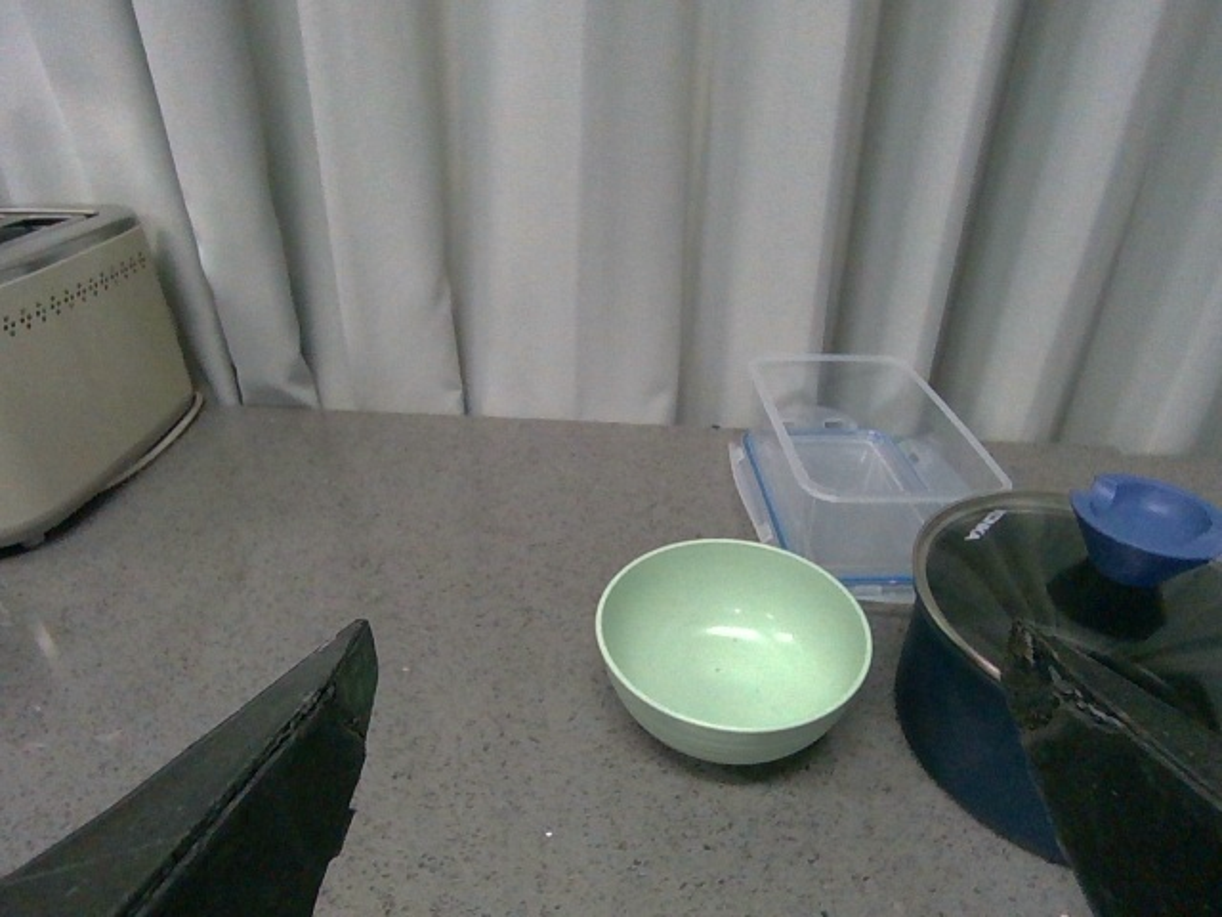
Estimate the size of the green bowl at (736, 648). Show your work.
True size ~ 13.1 cm
Edge pixels: (600, 651), (871, 651)
Apparent size = 871 - 600 = 271 px
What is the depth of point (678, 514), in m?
0.57
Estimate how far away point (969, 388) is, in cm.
67.4
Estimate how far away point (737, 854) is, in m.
0.33
